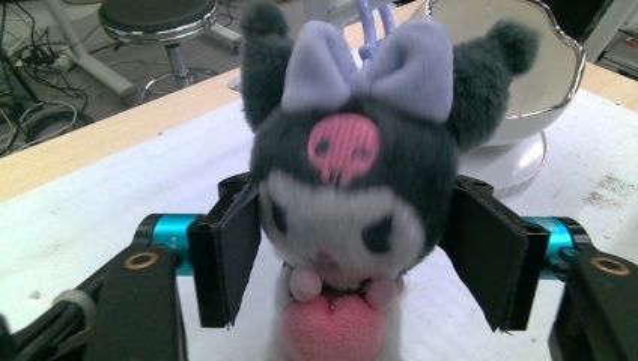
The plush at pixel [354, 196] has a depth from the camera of 81 mm.
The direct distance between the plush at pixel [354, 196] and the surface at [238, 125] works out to 242 mm.
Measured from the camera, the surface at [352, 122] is 83 mm away.
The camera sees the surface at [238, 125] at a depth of 301 mm.
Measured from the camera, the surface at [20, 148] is 1090 mm away.
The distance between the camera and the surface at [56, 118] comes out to 1212 mm.
